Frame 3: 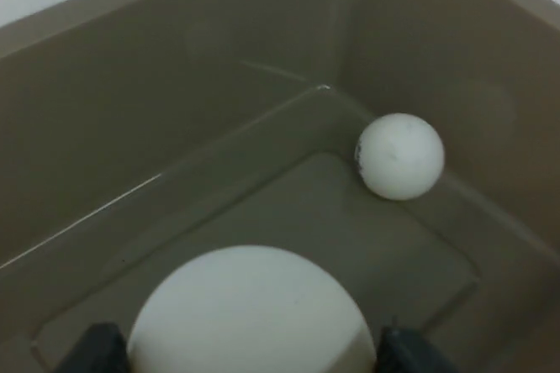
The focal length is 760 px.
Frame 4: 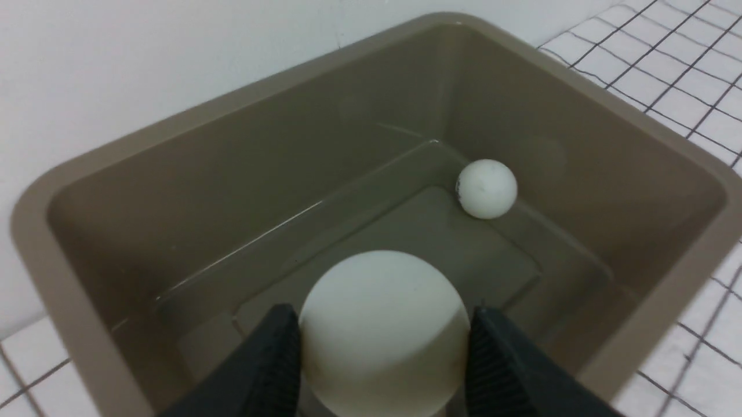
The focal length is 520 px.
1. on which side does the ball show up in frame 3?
Right
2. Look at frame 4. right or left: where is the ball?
Right
